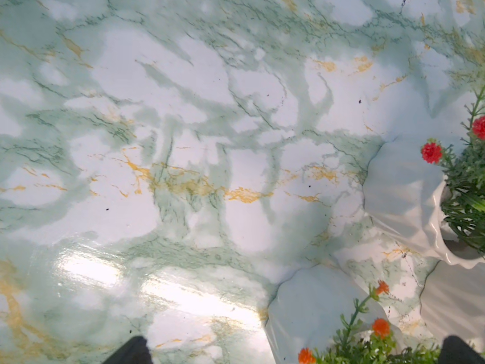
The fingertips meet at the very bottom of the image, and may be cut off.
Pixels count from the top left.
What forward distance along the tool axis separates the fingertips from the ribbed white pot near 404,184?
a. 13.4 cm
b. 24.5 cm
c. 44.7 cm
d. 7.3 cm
a. 13.4 cm
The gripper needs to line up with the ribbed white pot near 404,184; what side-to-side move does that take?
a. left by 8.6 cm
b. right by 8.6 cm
b. right by 8.6 cm
